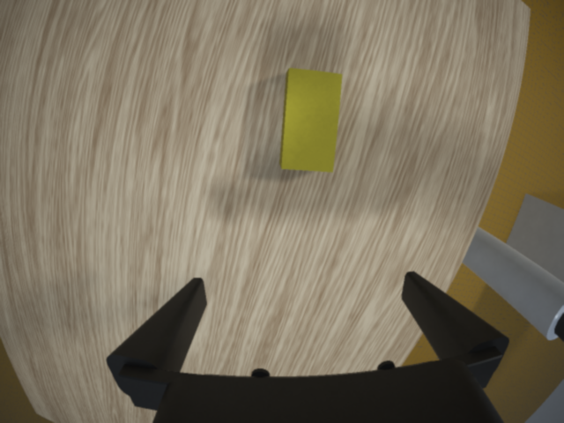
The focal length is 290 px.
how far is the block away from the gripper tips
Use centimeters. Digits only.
10.4
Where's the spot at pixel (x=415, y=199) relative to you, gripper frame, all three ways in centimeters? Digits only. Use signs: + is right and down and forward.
+9.7, -2.3, +9.5
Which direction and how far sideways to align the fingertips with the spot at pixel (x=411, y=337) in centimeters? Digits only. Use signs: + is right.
+12.6
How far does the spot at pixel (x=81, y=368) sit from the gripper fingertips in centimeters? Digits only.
32.6
